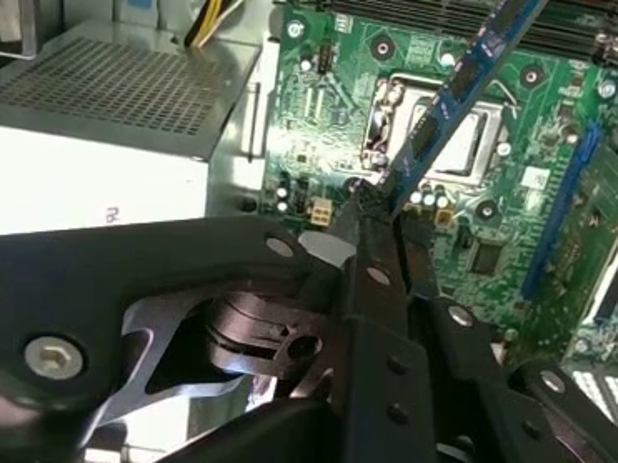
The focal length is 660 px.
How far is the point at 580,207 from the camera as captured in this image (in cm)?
32.7

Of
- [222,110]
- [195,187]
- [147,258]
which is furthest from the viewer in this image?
[222,110]

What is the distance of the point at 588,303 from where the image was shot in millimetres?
303

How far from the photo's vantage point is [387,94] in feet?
1.093

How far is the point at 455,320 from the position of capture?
0.124 metres

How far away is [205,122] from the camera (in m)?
0.234

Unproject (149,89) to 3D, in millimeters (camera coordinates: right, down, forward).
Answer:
(-60, -53, 256)

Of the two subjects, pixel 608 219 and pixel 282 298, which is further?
pixel 608 219

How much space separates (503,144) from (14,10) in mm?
235

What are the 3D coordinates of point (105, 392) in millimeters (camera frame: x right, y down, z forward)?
(-22, 18, 72)

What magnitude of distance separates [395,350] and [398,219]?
0.067m

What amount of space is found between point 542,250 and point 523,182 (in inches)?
1.58

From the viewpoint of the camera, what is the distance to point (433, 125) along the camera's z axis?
16.0cm

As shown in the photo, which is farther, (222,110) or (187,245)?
(222,110)

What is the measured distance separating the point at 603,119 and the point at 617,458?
271mm

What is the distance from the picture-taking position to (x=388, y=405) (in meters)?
0.083

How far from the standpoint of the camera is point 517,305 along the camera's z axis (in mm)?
388

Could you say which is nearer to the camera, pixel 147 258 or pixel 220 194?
pixel 147 258

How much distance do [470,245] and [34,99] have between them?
9.18 inches

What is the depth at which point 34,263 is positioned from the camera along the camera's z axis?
0.277 ft

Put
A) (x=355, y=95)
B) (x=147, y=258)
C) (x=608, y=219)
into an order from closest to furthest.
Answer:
(x=147, y=258) < (x=608, y=219) < (x=355, y=95)

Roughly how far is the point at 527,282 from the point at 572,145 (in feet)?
0.268

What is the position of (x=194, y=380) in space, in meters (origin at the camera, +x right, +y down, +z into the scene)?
(-0.018, 0.024, 0.105)
